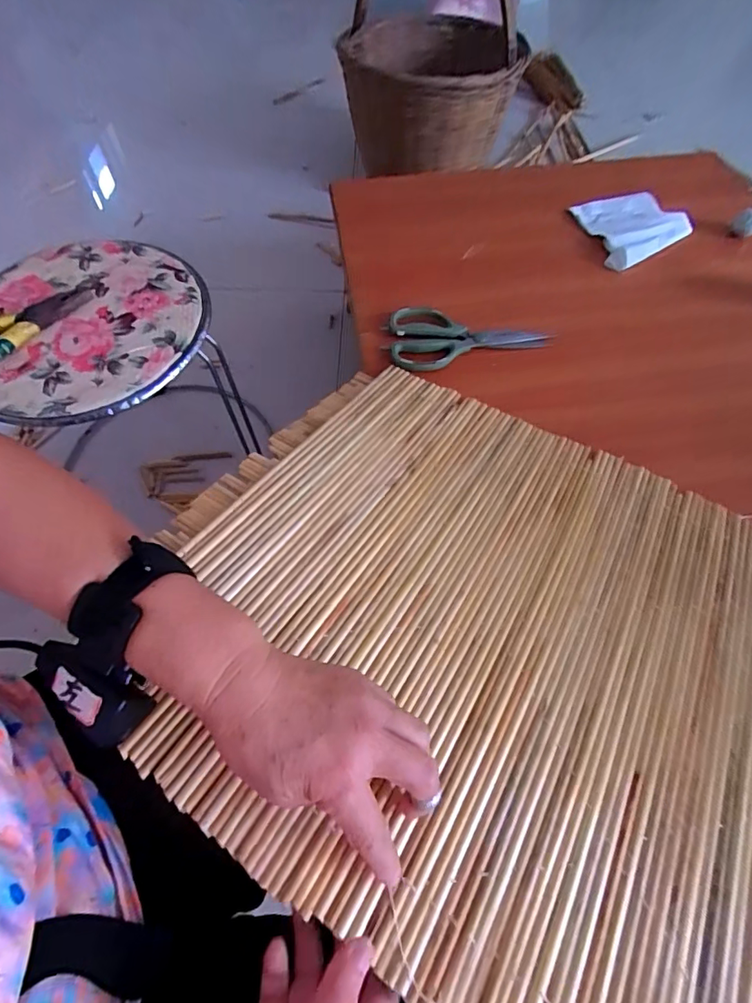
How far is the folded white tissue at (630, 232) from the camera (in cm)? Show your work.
Edges: (604, 265), (689, 217)
Real span across the view ≈ 15.0 cm
Apparent span = √((689 − 604)² + (265 − 217)²) = 98 px
Focal length ≈ 490 px
Depth = focal length × real span ÷ apparent span = 490 × 15.0 ÷ 98 = 75.0 cm
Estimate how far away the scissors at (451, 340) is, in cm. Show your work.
Edges: (387, 348), (550, 338)
Real span across the view ≈ 21.4 cm
Apparent span = √((550 − 387)² + (348 − 338)²) = 163 px
Depth = focal length × real span ÷ apparent span = 490 × 21.4 ÷ 163 = 64.3 cm
